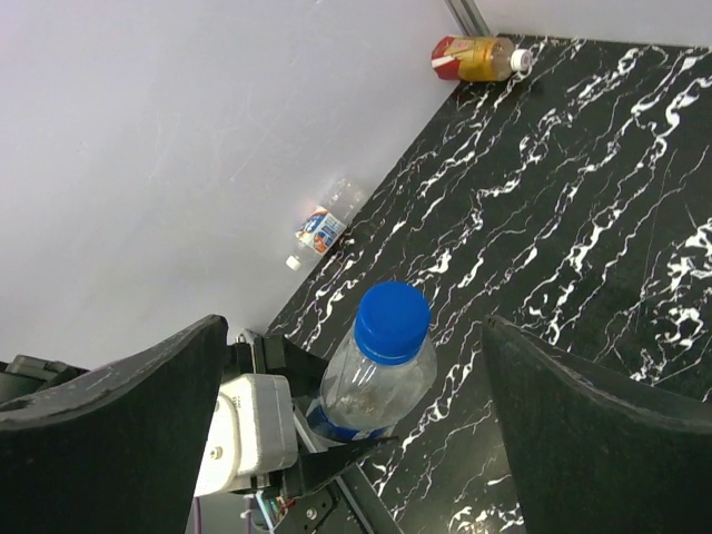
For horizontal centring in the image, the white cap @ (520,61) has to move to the left.
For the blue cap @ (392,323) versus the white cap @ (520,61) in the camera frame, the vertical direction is down.
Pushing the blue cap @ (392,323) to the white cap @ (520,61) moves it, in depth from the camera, farther
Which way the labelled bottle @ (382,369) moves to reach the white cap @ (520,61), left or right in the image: right.
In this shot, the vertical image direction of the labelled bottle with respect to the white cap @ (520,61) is down.
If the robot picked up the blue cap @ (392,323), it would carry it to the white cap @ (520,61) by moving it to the right in the frame.
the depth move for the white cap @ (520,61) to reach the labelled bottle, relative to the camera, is closer
